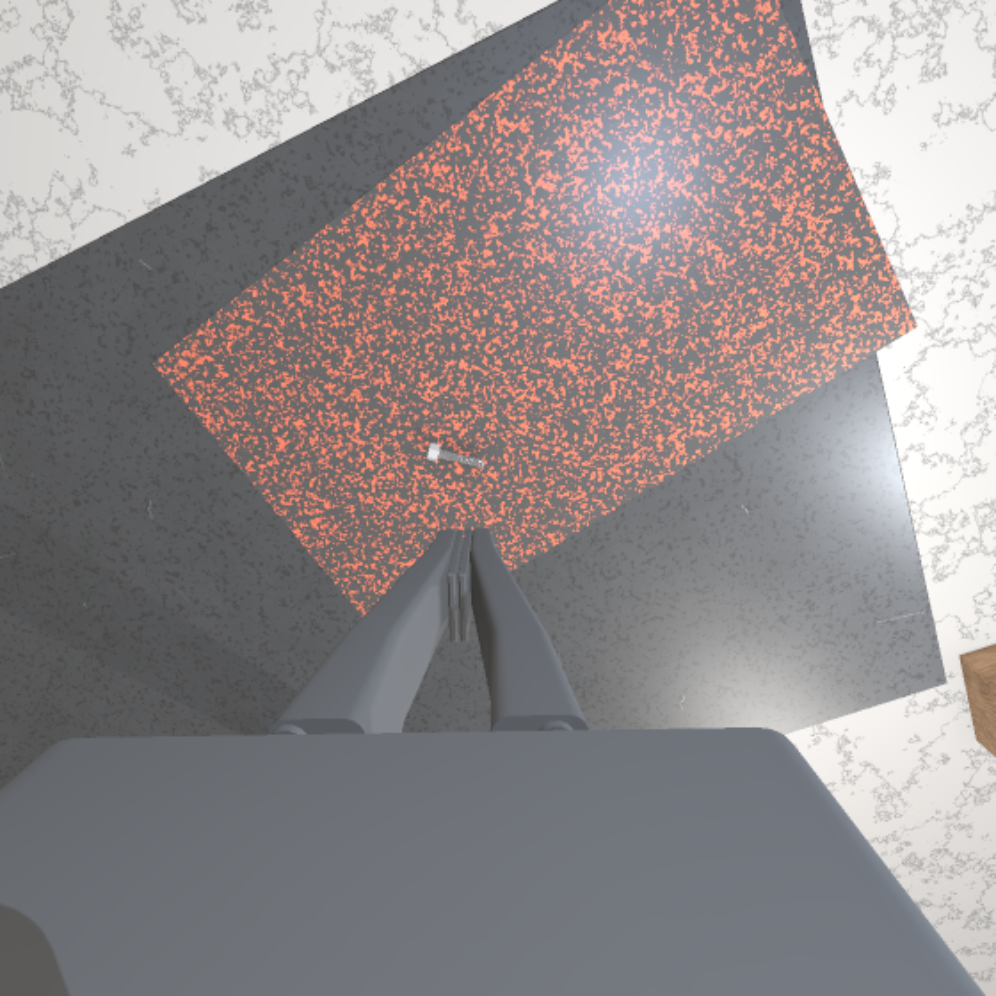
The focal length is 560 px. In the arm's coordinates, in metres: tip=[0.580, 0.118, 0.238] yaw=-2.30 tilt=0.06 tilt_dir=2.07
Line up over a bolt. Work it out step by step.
Bolt: at (452, 456)
Going straight down, the gripper lands at: (490, 410)
Error right in the image: about -0.031 m
Error up in the image: about -0.036 m
Image right, in the arm's axes = (cos(yaw), sin(yaw)) = (cos(-2.30), sin(-2.30)) = (-0.666, -0.746)
Image up, in the arm's axes = (-sin(yaw), cos(yaw)) = (0.746, -0.666)
Move = error right * image right + error up * image up = -0.031 * (-0.666, -0.746) + (-0.036) * (0.746, -0.666) = (-0.006, 0.047) m
Goal = tip + move = (0.580, 0.118) + (-0.006, 0.047) = (0.574, 0.165) m
Length of the move = sqrt((-0.006)^2 + 0.047^2) = 0.047 m
Lined up before the move (within 0.02 m)? 0.047 >= 0.02, so no
